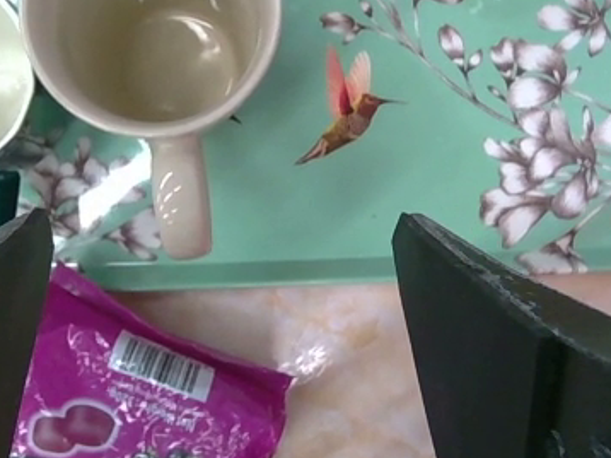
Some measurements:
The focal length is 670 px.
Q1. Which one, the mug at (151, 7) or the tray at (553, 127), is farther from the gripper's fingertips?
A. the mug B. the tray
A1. B

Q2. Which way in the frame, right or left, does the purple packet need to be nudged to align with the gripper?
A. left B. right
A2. B

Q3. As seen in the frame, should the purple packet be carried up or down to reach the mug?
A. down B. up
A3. B

